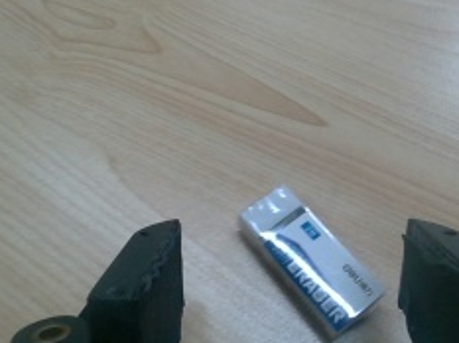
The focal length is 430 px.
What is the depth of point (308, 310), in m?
0.122
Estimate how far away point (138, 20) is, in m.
0.175
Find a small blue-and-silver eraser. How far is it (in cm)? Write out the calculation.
Position in the image: (312, 259)
Edge pixels: (260, 199), (359, 317)
Size in the image = sqrt((359 - 260)^2 + (317 - 199)^2) = 154 px
True size ≈ 4.3 cm
Distance from the camera = focal length * true size / size in the image = 430 * 4.3 / 154 = 12.0 cm
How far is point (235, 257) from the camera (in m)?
0.129
